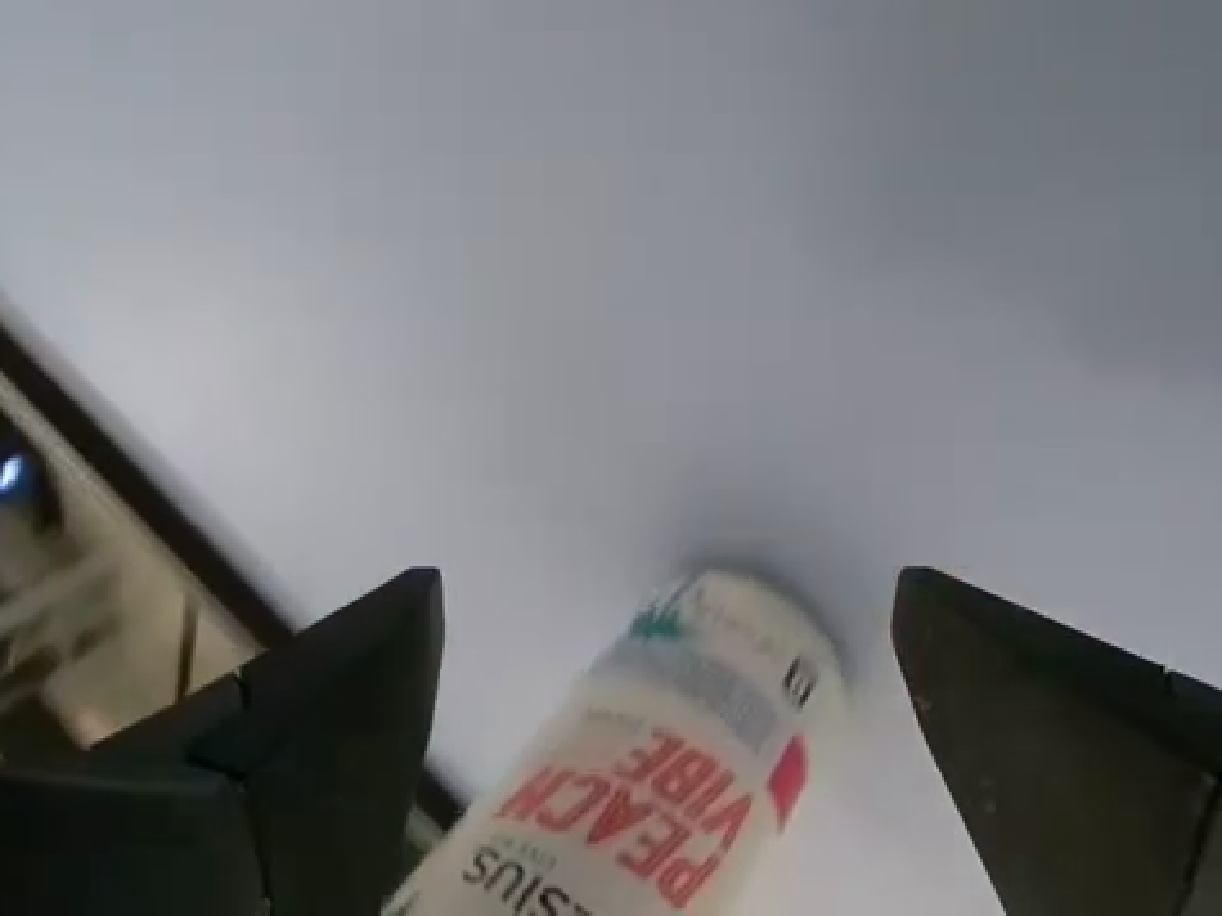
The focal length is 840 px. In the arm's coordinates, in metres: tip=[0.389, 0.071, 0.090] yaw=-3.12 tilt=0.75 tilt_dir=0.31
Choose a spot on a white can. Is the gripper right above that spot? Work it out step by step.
White can: at (639, 811)
Spot straight below the gripper: (901, 412)
Error right in the picture ≈ -0.012 m
Error up in the picture ≈ -0.068 m
Picture right, in the arm's axes = (cos(yaw), sin(yaw)) = (cos(-3.12), sin(-3.12)) = (-1.000, -0.022)
Picture up, in the arm's axes = (-sin(yaw), cos(yaw)) = (0.022, -1.000)
Move = error right × picture right + error up × picture up = -0.012 × (-1.000, -0.022) + (-0.068) × (0.022, -1.000) = (0.011, 0.068) m
New position = tip + move = (0.389, 0.071) + (0.011, 0.068) = (0.400, 0.139) m
Length of the move = √(0.011² + 0.068²) = 0.069 m
Lined up (within 0.02 m)? 0.069 ≥ 0.02, so no
